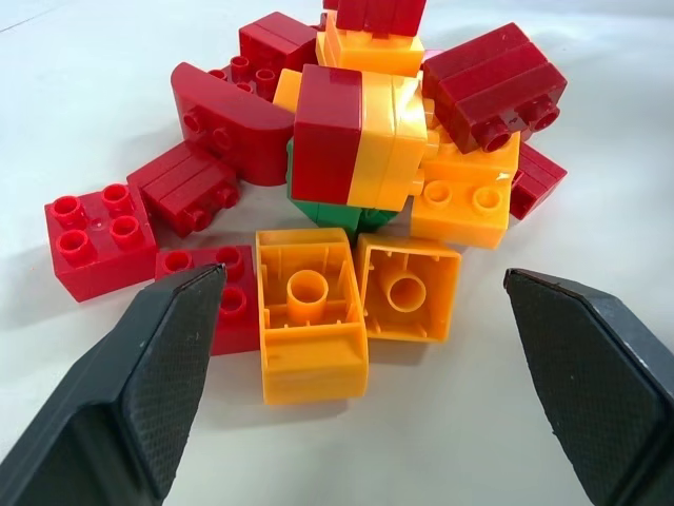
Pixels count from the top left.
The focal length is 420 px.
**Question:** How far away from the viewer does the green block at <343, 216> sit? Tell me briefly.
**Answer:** I'd estimate 15.6 centimetres.

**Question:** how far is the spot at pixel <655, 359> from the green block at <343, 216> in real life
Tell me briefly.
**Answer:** 10.9 centimetres or so.

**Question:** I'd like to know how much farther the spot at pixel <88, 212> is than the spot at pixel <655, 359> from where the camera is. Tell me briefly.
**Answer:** The gap is 9.6 centimetres.

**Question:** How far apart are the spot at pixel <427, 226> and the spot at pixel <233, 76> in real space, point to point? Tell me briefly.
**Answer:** They're about 13.3 centimetres apart.

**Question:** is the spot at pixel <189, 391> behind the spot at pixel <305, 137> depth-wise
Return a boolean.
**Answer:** False

